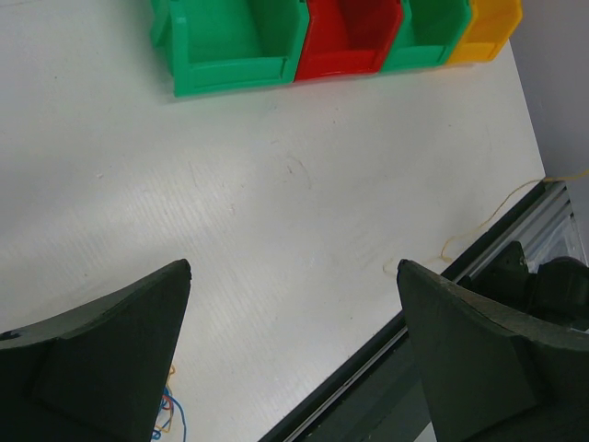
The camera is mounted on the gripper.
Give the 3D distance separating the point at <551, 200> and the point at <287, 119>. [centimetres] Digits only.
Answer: 57.8
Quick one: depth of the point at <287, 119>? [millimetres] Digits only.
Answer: 391
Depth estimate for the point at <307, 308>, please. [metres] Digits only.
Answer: 0.405
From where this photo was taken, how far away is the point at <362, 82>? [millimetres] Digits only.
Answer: 444
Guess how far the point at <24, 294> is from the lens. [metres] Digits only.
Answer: 0.274
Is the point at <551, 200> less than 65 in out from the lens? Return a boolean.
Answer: True
